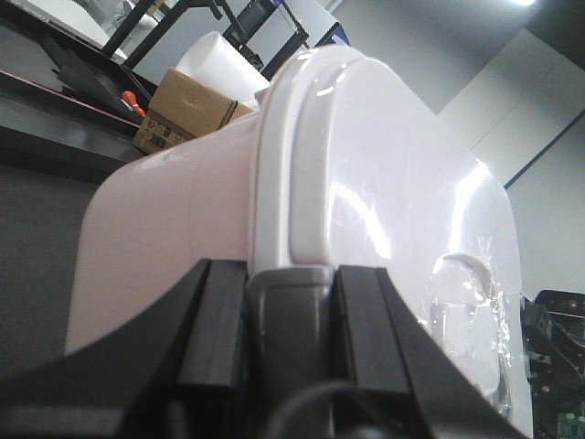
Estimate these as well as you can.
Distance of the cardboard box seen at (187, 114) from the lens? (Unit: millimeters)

1292

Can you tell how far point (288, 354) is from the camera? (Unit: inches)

3.7

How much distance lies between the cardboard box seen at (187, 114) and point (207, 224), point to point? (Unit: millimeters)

1213

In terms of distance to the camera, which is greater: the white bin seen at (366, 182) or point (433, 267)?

point (433, 267)

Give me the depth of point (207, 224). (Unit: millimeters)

131

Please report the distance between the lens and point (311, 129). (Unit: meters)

0.129

